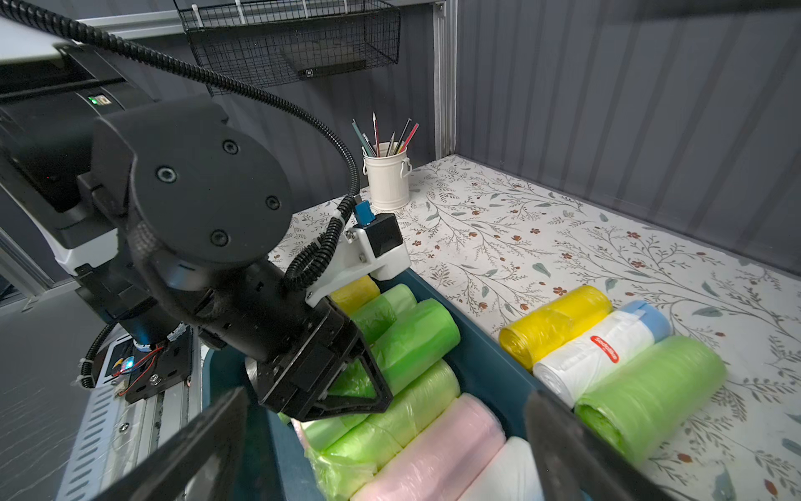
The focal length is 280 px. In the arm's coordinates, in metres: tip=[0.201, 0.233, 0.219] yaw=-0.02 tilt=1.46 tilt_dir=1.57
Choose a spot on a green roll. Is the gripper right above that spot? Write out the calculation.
Green roll: pixel (646, 397)
Where the gripper would land: below the picture
Error right in the picture ≈ 0.200 m
Error up in the picture ≈ 0.082 m
Picture right, in the arm's axes = (cos(yaw), sin(yaw)) = (cos(-0.02), sin(-0.02)) = (1.000, -0.020)
Picture up, in the arm's axes = (-sin(yaw), cos(yaw)) = (0.020, 1.000)
Move = error right × picture right + error up × picture up = 0.200 × (1.000, -0.020) + 0.082 × (0.020, 1.000) = (0.202, 0.078) m
Goal = tip + move = (0.201, 0.233) + (0.202, 0.078) = (0.403, 0.311) m
Distance to move = √(0.202² + 0.078²) = 0.217 m
Lined up (within 0.02 m)? 0.217 ≥ 0.02, so no
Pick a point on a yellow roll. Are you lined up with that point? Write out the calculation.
Yellow roll: pixel (563, 319)
Where the gripper would land: below the picture
Error right in the picture ≈ 0.177 m
Error up in the picture ≈ 0.169 m
Picture right, in the arm's axes = (cos(yaw), sin(yaw)) = (cos(-0.02), sin(-0.02)) = (1.000, -0.020)
Picture up, in the arm's axes = (-sin(yaw), cos(yaw)) = (0.020, 1.000)
Move = error right × picture right + error up × picture up = 0.177 × (1.000, -0.020) + 0.169 × (0.020, 1.000) = (0.180, 0.165) m
Goal = tip + move = (0.201, 0.233) + (0.180, 0.165) = (0.381, 0.398) m
Distance to move = √(0.180² + 0.165²) = 0.244 m
Lined up (within 0.02 m)? 0.244 ≥ 0.02, so no
